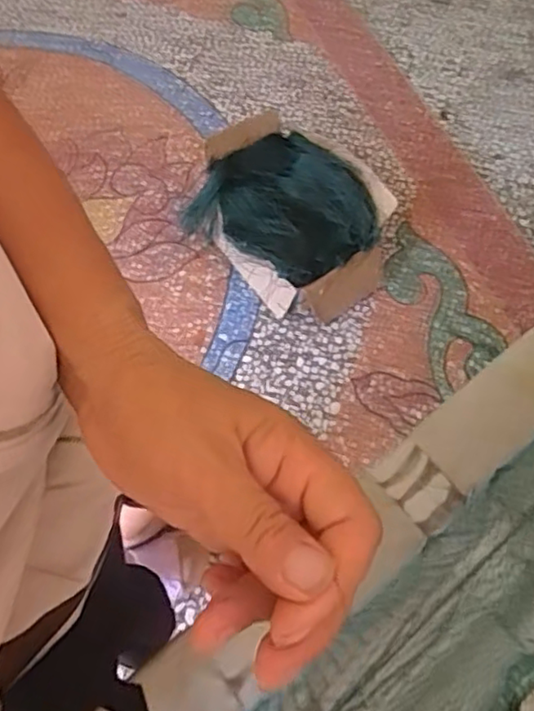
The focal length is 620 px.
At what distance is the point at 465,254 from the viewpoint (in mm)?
1375

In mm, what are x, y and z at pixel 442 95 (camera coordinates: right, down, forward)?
(464, -692, 1548)

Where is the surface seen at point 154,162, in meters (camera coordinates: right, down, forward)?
(-0.272, -0.471, 1.435)

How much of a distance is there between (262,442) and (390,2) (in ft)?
5.902

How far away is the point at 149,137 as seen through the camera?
146.6cm

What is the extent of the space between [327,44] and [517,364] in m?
1.319

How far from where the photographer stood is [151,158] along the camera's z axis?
1.439 metres

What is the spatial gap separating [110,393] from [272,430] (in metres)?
0.060

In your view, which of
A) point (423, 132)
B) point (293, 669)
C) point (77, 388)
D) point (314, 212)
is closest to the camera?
point (293, 669)

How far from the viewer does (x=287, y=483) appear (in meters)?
0.219

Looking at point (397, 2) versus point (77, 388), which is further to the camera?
point (397, 2)

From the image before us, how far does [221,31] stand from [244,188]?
0.624m

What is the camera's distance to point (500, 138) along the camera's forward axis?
1.487 metres

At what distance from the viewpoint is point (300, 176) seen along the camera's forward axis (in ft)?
4.103

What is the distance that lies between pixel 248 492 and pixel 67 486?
16.4 centimetres

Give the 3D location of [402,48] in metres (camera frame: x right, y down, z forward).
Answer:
(0.373, -0.846, 1.583)

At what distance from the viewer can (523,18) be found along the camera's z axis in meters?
1.655

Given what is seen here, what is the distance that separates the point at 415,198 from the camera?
56.09 inches

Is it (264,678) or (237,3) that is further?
(237,3)

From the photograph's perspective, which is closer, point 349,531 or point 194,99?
point 349,531

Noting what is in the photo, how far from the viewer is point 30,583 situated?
323 mm

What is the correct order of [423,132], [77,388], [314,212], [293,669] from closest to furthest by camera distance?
[293,669] < [77,388] < [314,212] < [423,132]

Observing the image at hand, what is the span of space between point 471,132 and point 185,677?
141.8 cm
